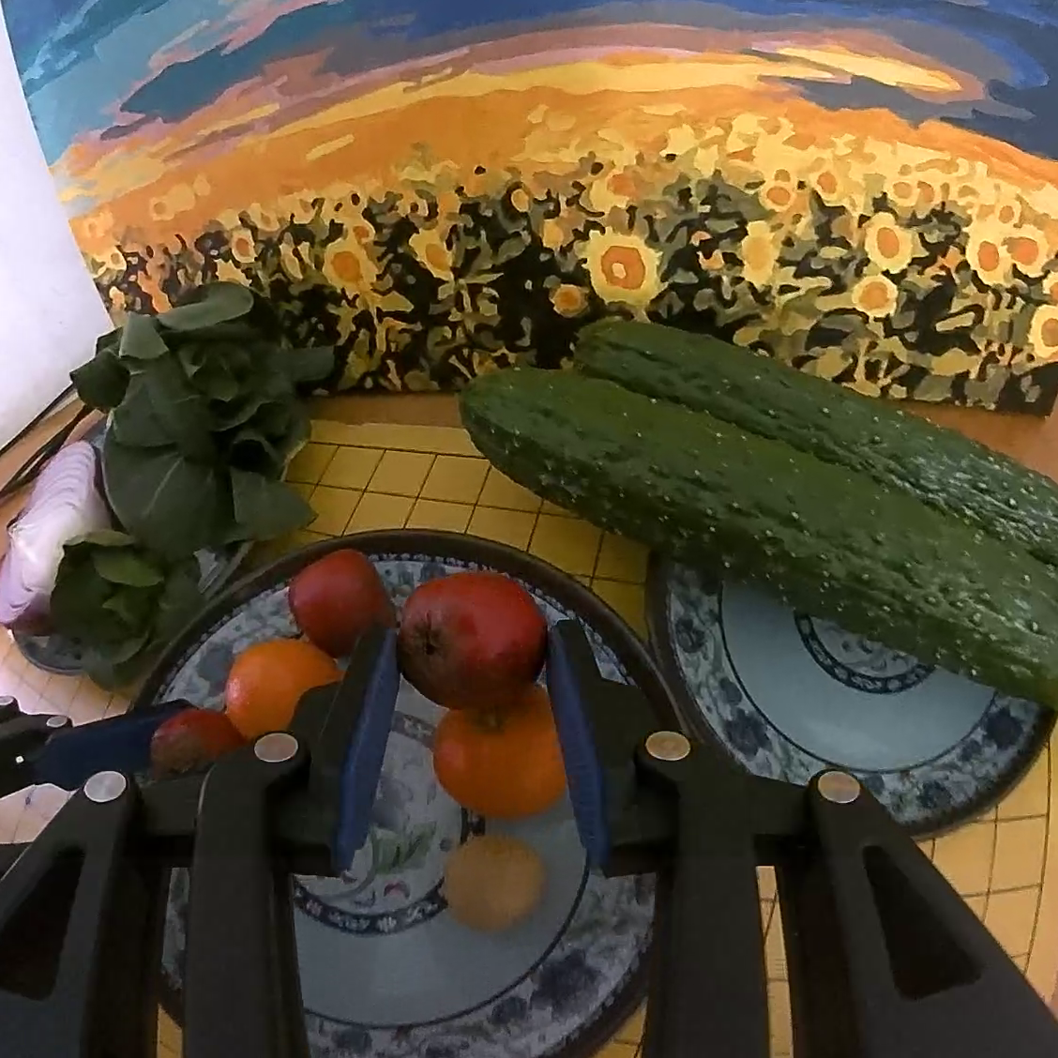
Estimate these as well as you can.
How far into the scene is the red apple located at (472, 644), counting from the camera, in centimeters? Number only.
11.0
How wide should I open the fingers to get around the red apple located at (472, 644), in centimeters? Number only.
3.0
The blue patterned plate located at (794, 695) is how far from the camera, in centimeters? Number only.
13.5
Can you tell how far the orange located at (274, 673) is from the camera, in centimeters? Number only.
14.2
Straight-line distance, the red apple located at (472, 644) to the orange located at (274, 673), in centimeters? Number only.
6.5
